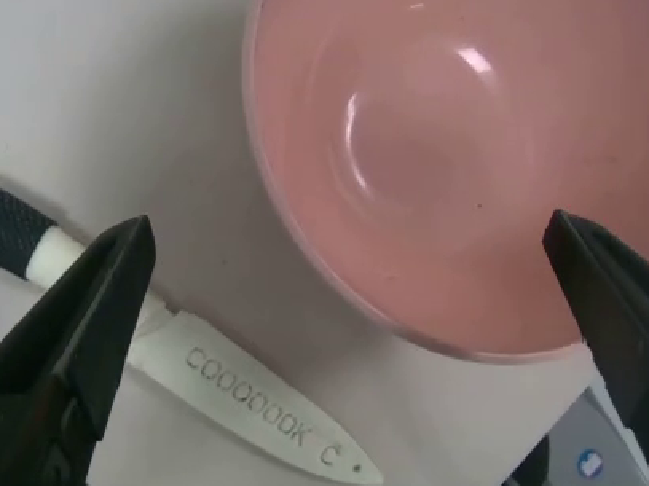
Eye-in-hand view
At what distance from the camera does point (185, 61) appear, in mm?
204 mm
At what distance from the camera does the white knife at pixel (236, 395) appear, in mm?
189 mm
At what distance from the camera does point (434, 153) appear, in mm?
212 mm
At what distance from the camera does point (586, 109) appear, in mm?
199 mm
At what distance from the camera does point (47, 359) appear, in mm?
84 mm
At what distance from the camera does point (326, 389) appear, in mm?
205 mm
